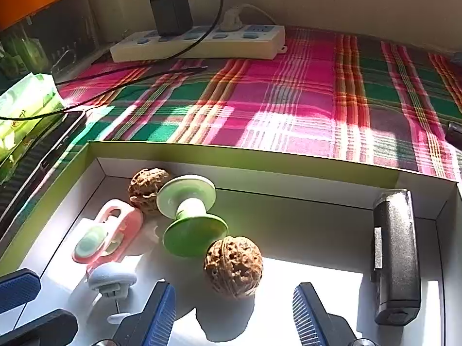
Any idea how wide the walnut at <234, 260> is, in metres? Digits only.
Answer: 0.028
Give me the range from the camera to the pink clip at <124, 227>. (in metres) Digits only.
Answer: 0.166
